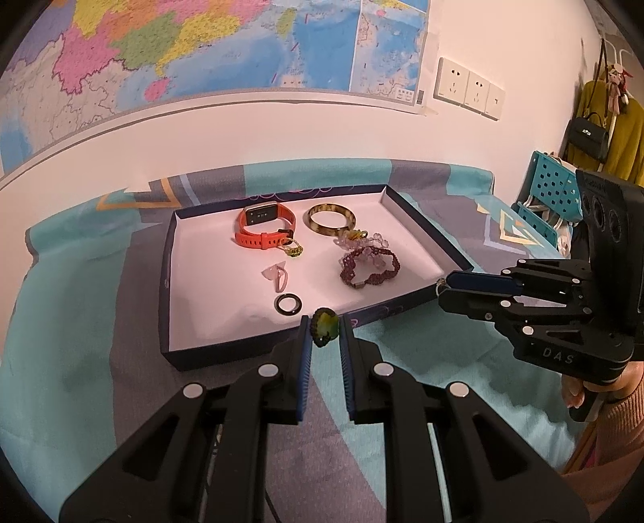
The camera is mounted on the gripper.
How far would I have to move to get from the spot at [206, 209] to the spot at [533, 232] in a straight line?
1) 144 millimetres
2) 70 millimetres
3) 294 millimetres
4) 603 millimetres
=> 4
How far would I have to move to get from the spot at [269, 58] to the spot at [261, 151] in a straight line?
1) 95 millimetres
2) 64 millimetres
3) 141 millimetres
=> 3
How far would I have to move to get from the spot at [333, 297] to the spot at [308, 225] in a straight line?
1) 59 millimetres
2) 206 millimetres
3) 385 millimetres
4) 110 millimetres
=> 4
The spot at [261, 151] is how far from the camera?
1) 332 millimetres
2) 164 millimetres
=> 1
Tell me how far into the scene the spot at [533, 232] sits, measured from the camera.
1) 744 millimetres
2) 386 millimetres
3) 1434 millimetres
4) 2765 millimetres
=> 2
